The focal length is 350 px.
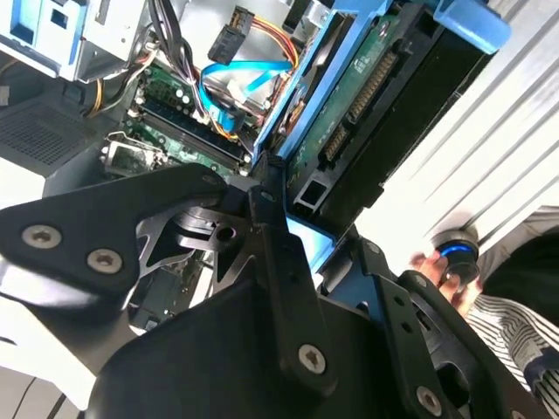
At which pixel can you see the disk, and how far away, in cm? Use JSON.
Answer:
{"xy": [367, 96], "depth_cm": 10.9}

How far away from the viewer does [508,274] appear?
73.3 centimetres

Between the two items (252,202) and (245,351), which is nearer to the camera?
(245,351)

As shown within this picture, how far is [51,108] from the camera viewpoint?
0.399 metres

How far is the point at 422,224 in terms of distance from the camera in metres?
0.502

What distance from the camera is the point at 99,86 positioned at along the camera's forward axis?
38.1 cm

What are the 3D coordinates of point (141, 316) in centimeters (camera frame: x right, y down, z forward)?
(-16.4, 13.1, 41.7)

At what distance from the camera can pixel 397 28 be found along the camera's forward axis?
0.102 m

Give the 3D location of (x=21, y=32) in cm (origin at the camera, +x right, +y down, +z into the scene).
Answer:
(-18.2, -12.4, 24.3)

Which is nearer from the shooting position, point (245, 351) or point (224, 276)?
point (245, 351)

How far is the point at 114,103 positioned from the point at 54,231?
0.400 metres

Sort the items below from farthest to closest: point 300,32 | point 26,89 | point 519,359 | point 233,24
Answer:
point 519,359, point 26,89, point 300,32, point 233,24

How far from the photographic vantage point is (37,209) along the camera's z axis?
7.0 centimetres

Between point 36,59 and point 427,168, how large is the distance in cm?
42.9

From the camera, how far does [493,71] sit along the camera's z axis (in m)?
0.385

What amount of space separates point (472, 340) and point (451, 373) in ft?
0.037

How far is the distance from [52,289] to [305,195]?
0.275 ft

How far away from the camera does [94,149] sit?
40.3cm
